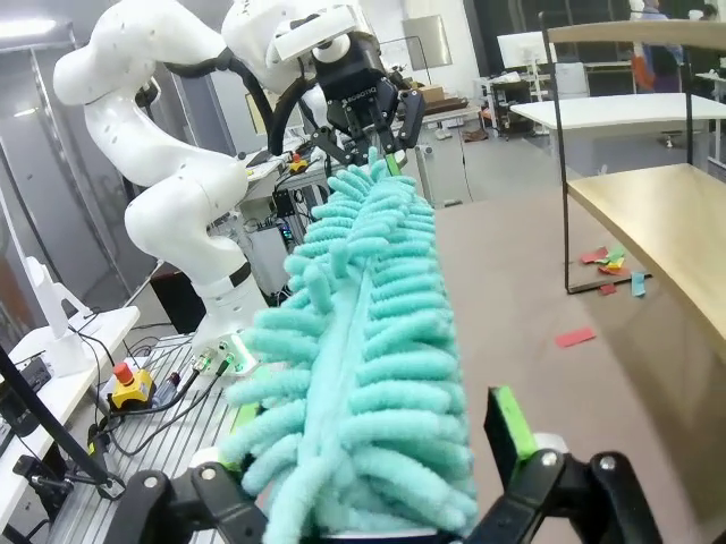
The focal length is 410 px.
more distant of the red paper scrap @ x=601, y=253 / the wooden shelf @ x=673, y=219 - The red paper scrap
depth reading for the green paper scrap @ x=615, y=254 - 21.6 in
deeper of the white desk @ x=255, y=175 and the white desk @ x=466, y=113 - The white desk @ x=255, y=175
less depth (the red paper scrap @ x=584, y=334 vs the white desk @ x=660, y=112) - The red paper scrap
